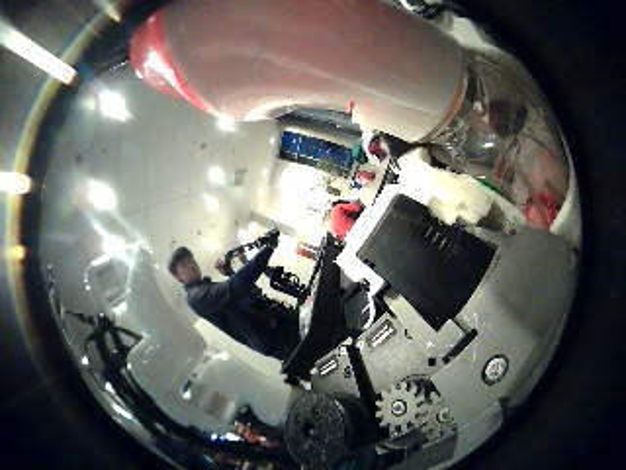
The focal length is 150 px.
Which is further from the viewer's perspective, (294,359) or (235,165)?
(235,165)

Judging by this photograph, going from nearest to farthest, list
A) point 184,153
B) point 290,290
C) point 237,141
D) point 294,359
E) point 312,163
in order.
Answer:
1. point 294,359
2. point 290,290
3. point 184,153
4. point 237,141
5. point 312,163

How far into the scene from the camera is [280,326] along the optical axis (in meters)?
0.750

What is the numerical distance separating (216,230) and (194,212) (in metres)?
1.136

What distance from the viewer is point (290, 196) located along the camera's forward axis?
6594mm

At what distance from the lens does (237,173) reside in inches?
175.35

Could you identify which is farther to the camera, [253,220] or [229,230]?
[253,220]

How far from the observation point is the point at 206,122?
8.353ft

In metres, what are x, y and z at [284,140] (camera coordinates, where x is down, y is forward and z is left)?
(-4.334, 6.230, 1.259)

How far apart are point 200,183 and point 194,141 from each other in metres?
1.078

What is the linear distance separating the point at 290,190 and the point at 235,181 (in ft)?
8.549

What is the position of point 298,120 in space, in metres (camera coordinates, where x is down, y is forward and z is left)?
(-4.586, 5.175, 0.536)

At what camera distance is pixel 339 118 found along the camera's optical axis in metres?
4.215

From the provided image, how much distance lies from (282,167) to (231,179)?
2.844 m

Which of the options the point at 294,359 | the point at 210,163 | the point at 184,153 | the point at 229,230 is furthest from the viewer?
the point at 229,230

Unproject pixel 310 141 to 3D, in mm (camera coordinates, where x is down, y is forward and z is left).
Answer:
(-4054, 6041, 60)

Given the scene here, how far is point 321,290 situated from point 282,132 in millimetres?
7445

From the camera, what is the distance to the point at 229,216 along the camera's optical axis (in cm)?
482.1

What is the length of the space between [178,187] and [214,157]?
1276mm

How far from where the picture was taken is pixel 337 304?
530 mm

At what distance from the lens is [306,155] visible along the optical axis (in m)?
6.246

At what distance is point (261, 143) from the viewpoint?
498.3 centimetres

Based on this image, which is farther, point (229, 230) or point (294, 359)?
point (229, 230)
